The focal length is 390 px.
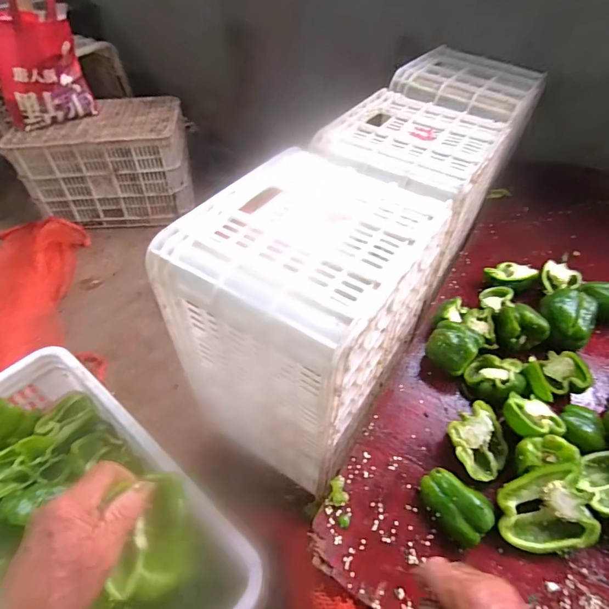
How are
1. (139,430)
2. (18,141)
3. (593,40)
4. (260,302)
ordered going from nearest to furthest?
(260,302), (139,430), (593,40), (18,141)

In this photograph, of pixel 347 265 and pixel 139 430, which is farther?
pixel 139 430

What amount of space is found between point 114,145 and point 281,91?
0.630 meters

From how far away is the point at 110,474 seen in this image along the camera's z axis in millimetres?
331

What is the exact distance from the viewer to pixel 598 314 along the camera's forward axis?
650 millimetres

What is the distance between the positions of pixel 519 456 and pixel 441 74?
0.834m

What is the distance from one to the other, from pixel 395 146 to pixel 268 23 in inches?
39.79

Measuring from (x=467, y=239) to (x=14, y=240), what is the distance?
1.363m

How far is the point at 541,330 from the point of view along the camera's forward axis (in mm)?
623

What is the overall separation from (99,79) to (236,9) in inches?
24.00

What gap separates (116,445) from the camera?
658 millimetres

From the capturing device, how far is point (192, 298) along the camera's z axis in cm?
49.7

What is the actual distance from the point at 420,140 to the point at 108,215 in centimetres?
106.9

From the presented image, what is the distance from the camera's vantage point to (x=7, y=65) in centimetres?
108.5

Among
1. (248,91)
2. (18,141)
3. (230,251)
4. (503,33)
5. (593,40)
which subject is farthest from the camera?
(248,91)

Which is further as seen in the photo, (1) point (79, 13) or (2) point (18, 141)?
(1) point (79, 13)

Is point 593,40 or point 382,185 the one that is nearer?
point 382,185

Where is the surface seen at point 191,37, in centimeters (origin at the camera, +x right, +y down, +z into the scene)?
(-45.4, -107.3, 156.1)

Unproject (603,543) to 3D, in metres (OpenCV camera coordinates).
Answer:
(0.361, 0.288, 0.469)

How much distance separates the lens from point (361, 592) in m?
0.438

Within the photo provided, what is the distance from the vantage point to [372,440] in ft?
1.839

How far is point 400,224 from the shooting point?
1.718 feet

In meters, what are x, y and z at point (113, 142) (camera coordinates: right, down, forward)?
(-0.582, -0.492, 1.185)
